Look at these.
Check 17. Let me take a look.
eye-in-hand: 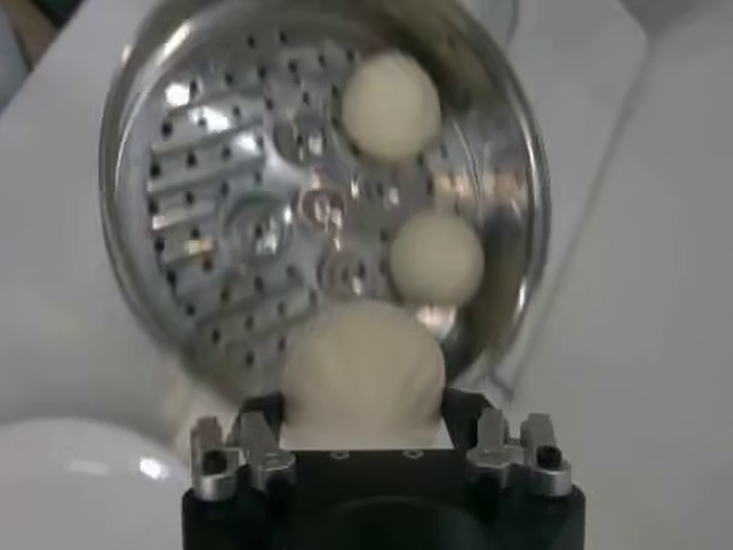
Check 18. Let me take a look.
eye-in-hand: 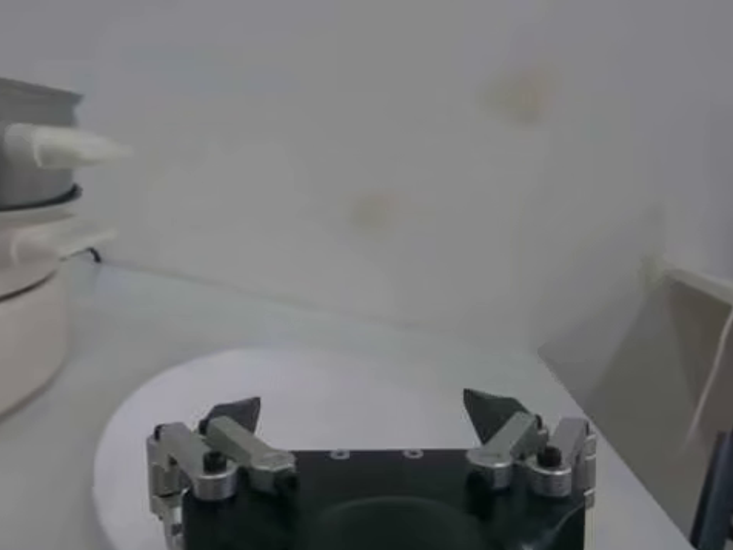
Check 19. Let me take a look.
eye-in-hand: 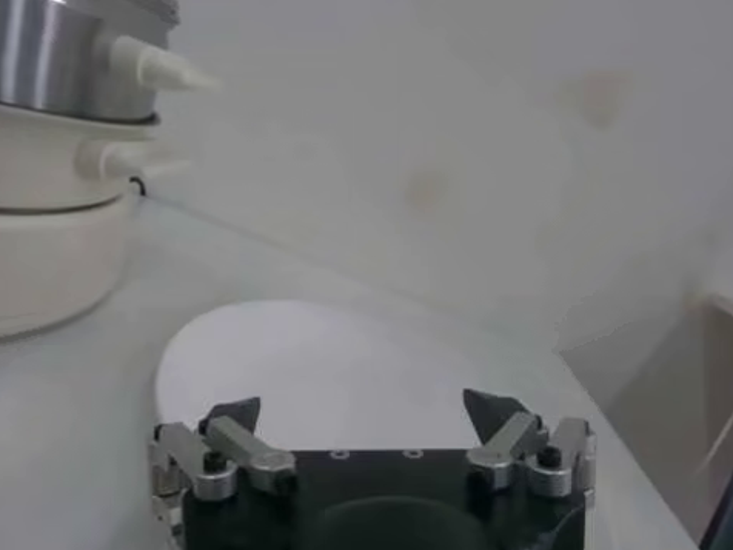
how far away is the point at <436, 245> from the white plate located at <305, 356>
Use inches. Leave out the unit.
12.9
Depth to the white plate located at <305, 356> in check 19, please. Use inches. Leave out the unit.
16.5
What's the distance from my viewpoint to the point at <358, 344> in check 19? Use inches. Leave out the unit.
18.3
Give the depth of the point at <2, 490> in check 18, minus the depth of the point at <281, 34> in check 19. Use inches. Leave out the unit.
-14.8
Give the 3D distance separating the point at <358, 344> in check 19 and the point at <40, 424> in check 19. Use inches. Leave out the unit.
10.4
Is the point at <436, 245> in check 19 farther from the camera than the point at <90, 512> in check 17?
Yes
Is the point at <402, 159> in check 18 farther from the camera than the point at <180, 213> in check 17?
Yes
